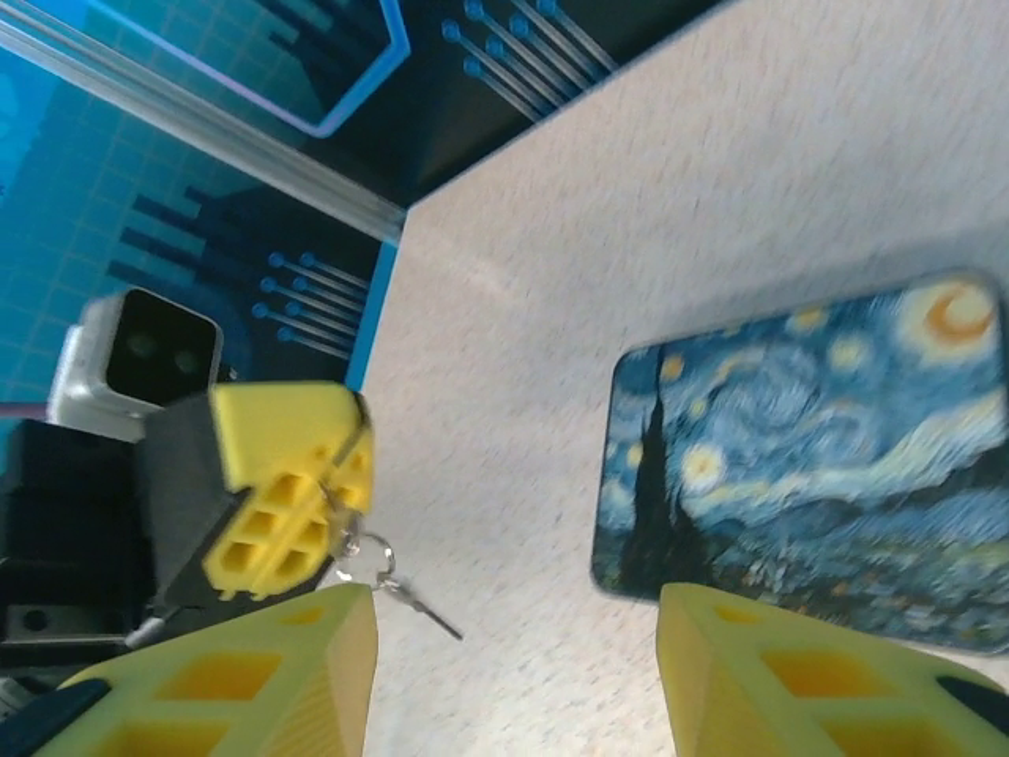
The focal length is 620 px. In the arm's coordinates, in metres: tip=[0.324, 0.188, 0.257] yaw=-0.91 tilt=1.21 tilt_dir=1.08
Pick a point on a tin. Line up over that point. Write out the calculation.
Tin: at (803, 475)
Spot straight below the gripper: (1002, 705)
Gap right in the picture ≈ -0.017 m
Gap up in the picture ≈ 0.077 m
Picture right, in the arm's axes = (cos(yaw), sin(yaw)) = (cos(-0.91), sin(-0.91)) = (0.614, -0.790)
Picture up, in the arm's axes = (-sin(yaw), cos(yaw)) = (0.790, 0.614)
Move = gap right × picture right + gap up × picture up = -0.017 × (0.614, -0.790) + 0.077 × (0.790, 0.614) = (0.050, 0.061) m
Goal = tip + move = (0.324, 0.188) + (0.050, 0.061) = (0.374, 0.249) m
Length of the move = √(0.050² + 0.061²) = 0.079 m
Lined up before the move (within 0.02 m)? 0.079 ≥ 0.02, so no
